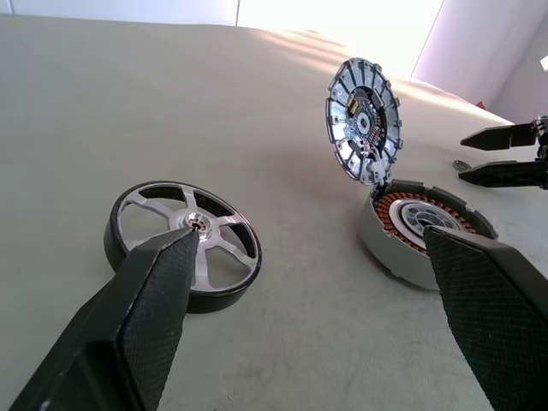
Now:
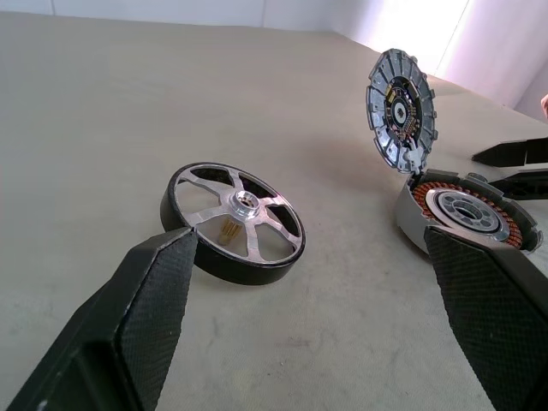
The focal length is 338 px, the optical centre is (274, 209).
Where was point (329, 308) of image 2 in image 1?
[284, 333]
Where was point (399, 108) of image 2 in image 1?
[362, 118]
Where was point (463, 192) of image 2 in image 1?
[428, 202]
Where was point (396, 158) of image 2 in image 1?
[359, 170]
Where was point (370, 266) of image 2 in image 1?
[330, 284]
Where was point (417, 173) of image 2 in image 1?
[381, 184]
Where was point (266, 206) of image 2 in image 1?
[221, 226]
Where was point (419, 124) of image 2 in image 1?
[383, 134]
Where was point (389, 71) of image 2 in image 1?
[350, 81]
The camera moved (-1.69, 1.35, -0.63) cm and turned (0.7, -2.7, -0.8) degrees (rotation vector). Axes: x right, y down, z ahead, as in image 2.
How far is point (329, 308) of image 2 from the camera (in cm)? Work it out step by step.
Match in image 1: (284, 333)
Lens distortion: small
Corrected for the turn = (284, 333) rotated by (-0.7, 2.7, 0.8) degrees = (298, 338)
Shift in x = 298 - 329 = -31 px
Pixels from centre = 298 - 274 = 24 px
Depth = (focal length * move right - pixels from centre * move ahead) / shift = (338 * (-1.69) - 24 * (-0.63)) / (-31) = (-571.22 - (-15.12)) / (-31) = -556.1 / (-31) = 17.9 cm
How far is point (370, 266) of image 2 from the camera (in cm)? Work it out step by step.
Match in image 1: (330, 284)
Lens distortion: small
Corrected for the turn = (330, 284) rotated by (-0.7, 2.7, 0.8) degrees = (346, 290)
Shift in x = 346 - 370 = -24 px
Pixels from centre = 346 - 274 = 72 px
Depth = (focal length * move right - pixels from centre * move ahead) / shift = (338 * (-1.69) - 72 * (-0.63)) / (-24) = (-571.22 - (-45.36)) / (-24) = -525.86 / (-24) = 21.9 cm
